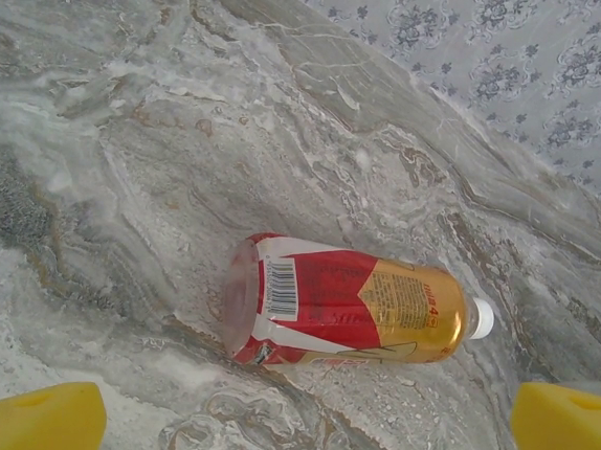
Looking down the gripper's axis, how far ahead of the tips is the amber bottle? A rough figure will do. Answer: 11 cm
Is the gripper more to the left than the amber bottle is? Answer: yes
